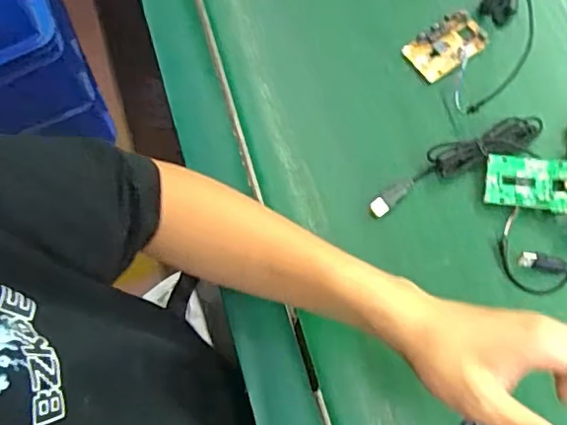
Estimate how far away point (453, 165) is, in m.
0.504
